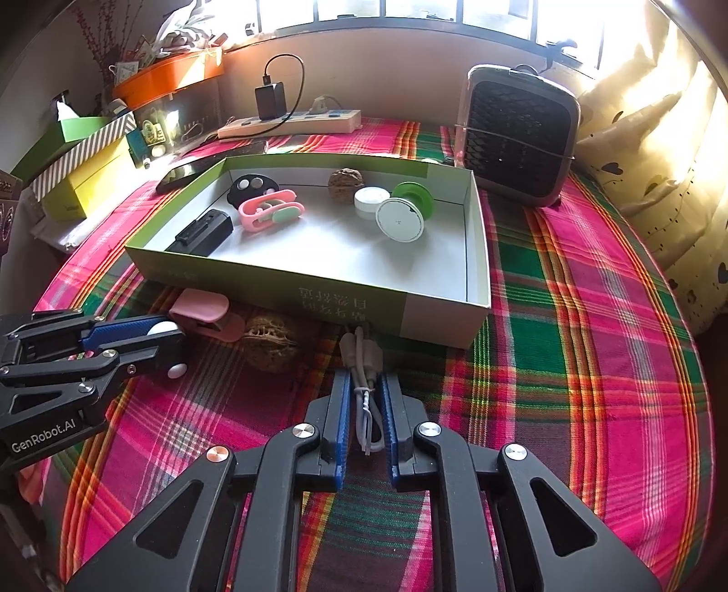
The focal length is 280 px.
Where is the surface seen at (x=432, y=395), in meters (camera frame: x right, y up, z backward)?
(0.033, -0.042, -0.126)

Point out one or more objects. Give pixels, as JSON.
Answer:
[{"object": "coiled grey cable", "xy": [364, 387]}]

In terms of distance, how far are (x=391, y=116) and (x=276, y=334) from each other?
52.0 cm

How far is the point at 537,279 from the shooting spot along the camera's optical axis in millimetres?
174

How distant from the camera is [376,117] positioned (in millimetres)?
467

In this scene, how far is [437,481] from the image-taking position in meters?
0.061

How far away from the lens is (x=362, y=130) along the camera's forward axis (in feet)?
1.269

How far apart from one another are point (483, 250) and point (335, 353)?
9.5 cm

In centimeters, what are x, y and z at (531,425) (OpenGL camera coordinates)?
(8.4, -5.9, -11.2)

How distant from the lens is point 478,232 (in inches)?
6.08

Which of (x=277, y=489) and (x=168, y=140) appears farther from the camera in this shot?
(x=168, y=140)

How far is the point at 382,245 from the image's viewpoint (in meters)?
0.191

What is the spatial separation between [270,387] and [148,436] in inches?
3.16

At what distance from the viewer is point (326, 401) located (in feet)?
0.319

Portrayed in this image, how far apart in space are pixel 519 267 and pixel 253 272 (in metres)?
0.177

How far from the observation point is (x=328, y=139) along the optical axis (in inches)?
13.86

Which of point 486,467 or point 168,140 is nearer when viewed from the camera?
point 486,467

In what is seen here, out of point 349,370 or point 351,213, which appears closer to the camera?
point 349,370
